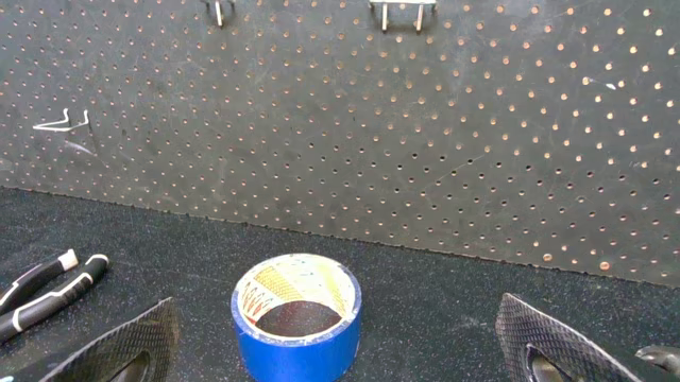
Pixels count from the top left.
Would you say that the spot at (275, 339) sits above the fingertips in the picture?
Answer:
no
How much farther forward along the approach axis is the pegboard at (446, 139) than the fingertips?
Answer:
approx. 23.4cm
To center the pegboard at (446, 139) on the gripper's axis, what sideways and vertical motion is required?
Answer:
right 9.5cm, then down 3.3cm
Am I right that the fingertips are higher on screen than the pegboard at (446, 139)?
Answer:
no
